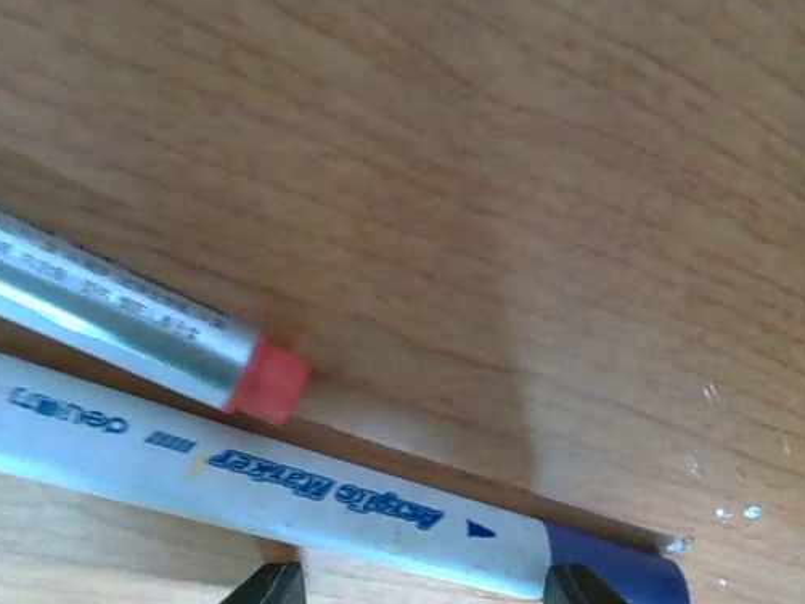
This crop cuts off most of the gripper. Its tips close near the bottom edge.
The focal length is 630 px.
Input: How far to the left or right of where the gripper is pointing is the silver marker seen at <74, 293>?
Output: 3.6 cm to the left, approximately.
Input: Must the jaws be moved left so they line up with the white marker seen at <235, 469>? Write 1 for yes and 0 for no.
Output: 1
